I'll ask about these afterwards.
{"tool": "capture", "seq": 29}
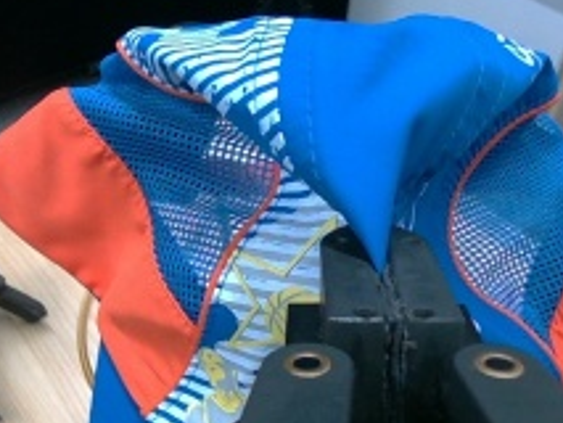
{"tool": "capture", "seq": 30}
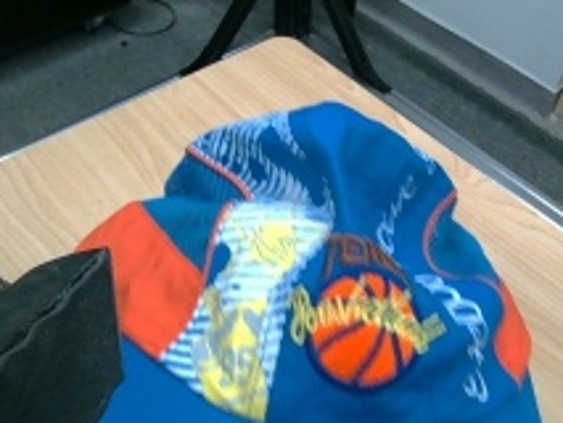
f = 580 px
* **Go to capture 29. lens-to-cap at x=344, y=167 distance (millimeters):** 112
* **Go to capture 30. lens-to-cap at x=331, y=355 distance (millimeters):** 157
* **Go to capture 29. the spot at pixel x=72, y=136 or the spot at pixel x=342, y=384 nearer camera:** spot at pixel x=342, y=384
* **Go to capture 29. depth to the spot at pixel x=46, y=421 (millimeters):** 443
